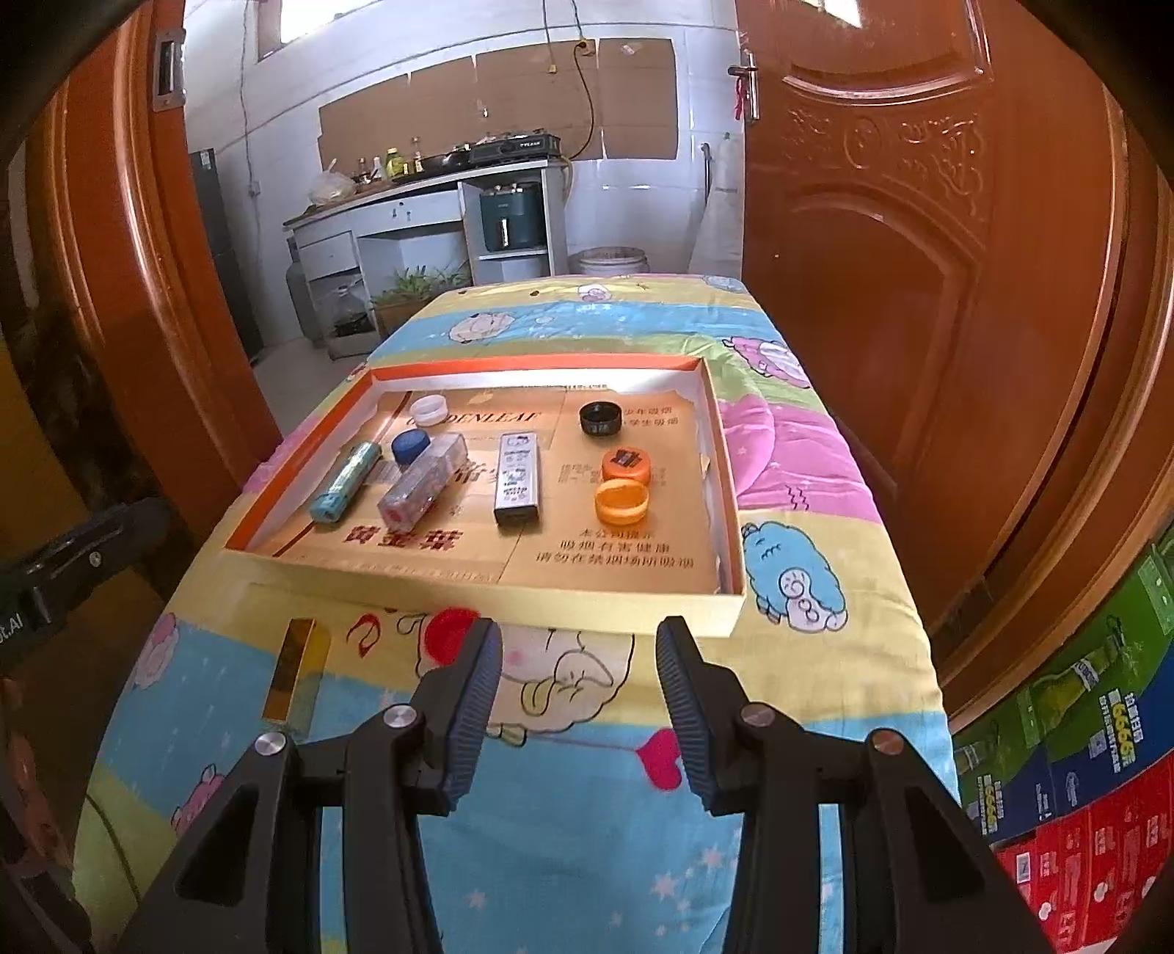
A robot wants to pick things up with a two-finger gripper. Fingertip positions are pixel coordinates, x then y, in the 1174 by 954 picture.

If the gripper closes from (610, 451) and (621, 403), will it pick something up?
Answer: Yes

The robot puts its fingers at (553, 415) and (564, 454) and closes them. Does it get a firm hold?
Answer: No

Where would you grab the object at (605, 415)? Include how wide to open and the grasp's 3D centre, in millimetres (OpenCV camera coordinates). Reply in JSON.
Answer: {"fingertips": [[566, 427], [634, 422]], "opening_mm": 50, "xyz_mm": [12, -64, 324]}

